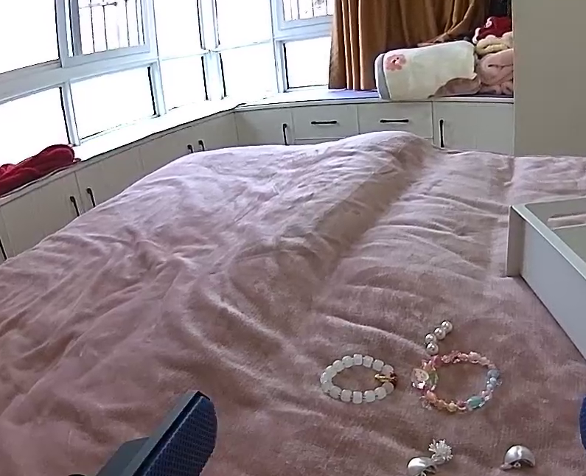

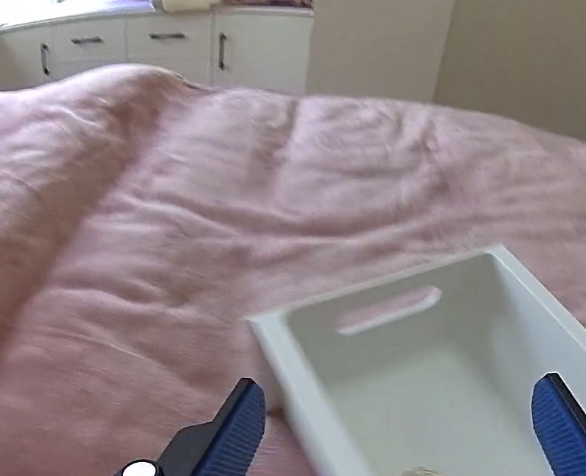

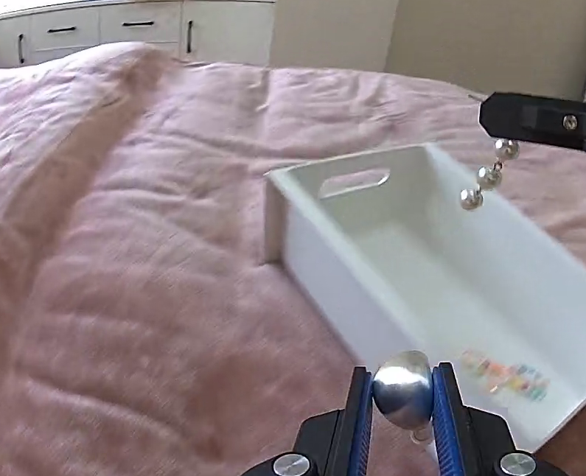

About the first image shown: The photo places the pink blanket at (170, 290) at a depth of 60 cm.
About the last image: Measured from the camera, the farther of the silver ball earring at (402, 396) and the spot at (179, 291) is the spot at (179, 291).
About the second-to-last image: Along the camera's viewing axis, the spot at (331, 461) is 18 cm out.
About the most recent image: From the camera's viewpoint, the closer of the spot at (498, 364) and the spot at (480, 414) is the spot at (480, 414).
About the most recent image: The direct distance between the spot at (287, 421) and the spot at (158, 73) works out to 68 cm.
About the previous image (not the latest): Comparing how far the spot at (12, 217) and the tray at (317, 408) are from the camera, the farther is the spot at (12, 217).
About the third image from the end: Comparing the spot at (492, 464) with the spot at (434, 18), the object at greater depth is the spot at (434, 18).
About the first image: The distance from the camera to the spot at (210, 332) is 46 cm.
